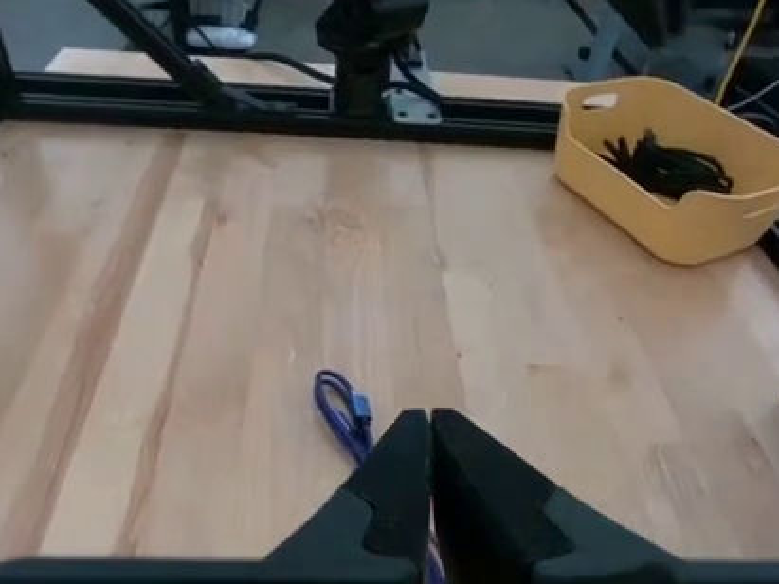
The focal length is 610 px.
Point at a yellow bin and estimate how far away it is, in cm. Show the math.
Position in the image: (694, 230)
Edge pixels: (561, 115), (769, 224)
Size in the image = √((769 - 561)² + (224 - 115)²) = 235 px
True size ≈ 20.0 cm
Depth = focal length · true size / size in the image = 610 · 20.0 / 235 = 51.9 cm
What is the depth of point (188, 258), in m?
0.462
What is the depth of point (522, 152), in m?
0.626
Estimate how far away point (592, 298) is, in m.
0.469
